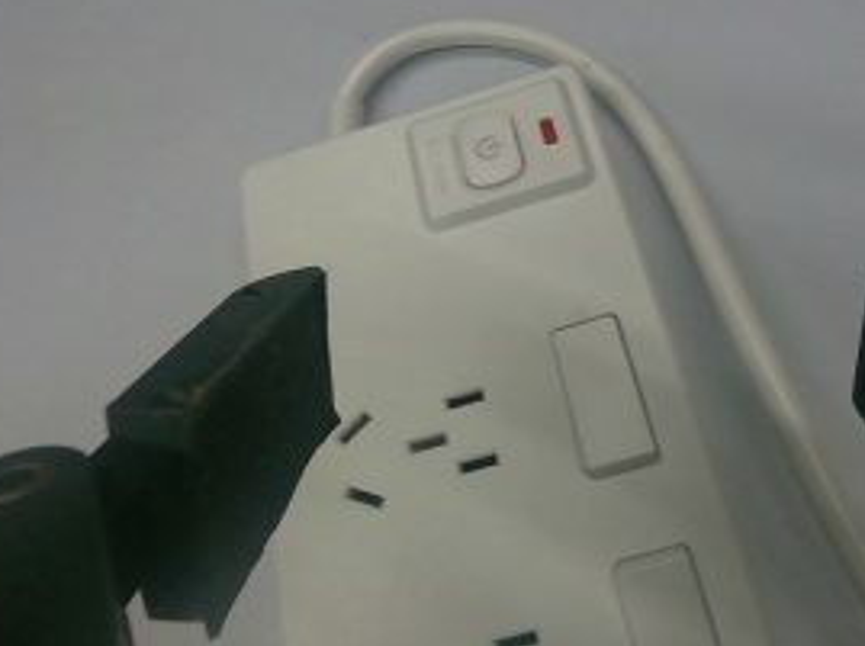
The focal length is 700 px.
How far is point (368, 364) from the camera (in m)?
0.143
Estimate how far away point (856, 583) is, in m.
0.118
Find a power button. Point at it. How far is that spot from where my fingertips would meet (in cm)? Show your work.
Where the fingertips would meet: pixel (584, 303), depth ≈ 11.2 cm
Power button: pixel (487, 133), depth ≈ 15.5 cm
Ahead = object depth − fingertip depth = 15.5 − 11.2 = 4.3 cm
Right of the fingertips ≈ -1.8 cm
Down from the fingertips ≈ -3.5 cm
Total distance = √(ahead² + right² + down²) = √(4.3² + (-1.8)² + (-3.5)²) = 5.8 cm
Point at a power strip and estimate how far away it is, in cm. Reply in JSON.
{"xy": [509, 522], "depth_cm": 12.6}
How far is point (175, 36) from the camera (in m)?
0.222
